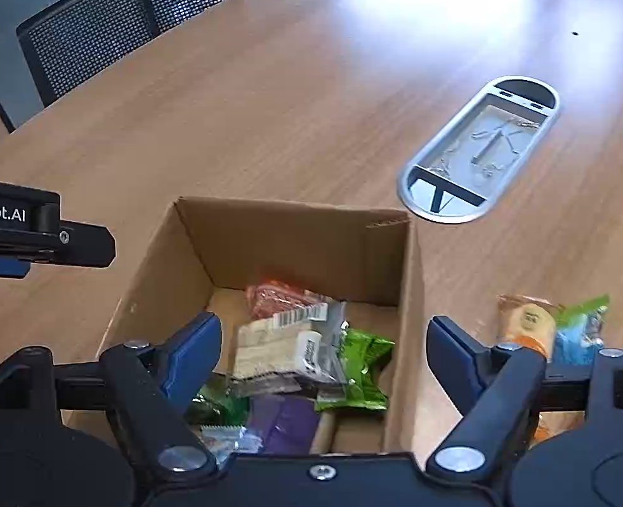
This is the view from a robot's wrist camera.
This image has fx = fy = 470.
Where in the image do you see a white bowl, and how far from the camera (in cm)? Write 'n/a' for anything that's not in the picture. n/a
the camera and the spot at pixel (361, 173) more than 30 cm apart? Yep.
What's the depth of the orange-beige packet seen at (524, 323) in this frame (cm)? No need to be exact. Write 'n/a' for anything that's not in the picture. 29 cm.
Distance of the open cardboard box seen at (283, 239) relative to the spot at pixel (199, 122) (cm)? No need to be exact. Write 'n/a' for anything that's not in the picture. 29 cm.
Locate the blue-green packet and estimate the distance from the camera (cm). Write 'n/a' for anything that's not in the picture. (582, 329), 28 cm
